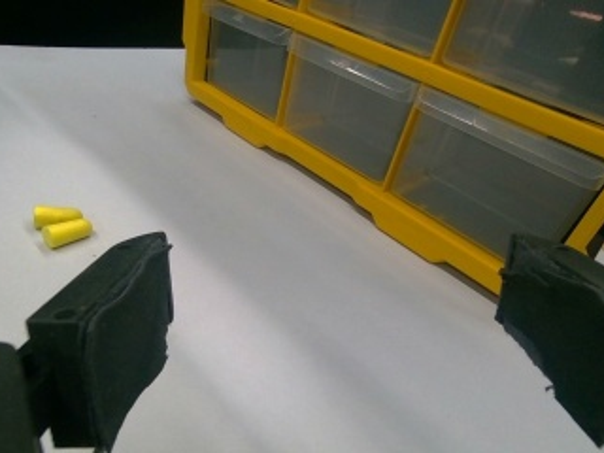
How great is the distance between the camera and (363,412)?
18.3 cm

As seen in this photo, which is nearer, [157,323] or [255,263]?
[157,323]

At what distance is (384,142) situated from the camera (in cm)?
30.1

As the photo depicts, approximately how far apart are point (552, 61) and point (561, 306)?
0.19m

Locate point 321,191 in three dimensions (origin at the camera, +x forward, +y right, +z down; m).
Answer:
(0.343, 0.016, -0.029)

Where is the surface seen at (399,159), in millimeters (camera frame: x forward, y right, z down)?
(294, 70, -48)

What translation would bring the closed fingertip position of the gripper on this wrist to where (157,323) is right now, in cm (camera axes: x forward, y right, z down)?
(-2.7, -3.8, 1.4)

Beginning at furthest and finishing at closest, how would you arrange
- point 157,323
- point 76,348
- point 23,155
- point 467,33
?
point 23,155 > point 467,33 > point 157,323 > point 76,348

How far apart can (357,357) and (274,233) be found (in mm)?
107

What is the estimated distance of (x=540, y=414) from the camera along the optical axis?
0.20 metres

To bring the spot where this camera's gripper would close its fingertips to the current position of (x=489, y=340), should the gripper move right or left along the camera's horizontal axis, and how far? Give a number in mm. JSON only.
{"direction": "right", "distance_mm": 101}

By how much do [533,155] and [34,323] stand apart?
246mm

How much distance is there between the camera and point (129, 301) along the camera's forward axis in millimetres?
74

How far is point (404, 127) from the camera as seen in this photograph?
283 millimetres

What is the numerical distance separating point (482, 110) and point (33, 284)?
26.4 cm

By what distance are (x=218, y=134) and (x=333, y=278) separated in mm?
206

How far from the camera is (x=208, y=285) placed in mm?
227

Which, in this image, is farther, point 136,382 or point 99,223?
point 99,223

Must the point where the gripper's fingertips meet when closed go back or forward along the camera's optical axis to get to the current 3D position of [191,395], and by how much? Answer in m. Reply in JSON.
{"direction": "forward", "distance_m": 0.060}

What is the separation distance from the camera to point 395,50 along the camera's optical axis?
274 mm

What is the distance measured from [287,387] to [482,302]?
149mm

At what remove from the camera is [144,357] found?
0.08 metres

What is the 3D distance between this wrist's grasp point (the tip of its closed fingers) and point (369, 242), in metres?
0.19

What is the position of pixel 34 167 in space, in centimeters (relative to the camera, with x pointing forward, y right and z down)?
(28.4, -18.7, -4.2)

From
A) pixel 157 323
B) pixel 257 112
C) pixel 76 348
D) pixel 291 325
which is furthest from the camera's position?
pixel 257 112

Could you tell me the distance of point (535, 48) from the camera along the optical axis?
0.22m
